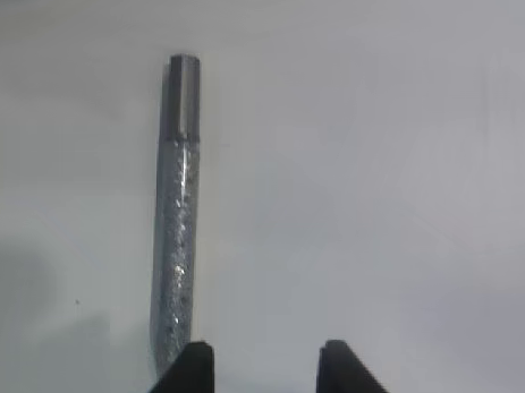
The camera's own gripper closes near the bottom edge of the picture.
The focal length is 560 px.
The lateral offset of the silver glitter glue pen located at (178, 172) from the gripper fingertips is 0.034 meters left.
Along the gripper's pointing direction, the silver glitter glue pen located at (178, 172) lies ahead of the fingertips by 0.113 meters.
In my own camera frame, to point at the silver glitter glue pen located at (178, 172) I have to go up.
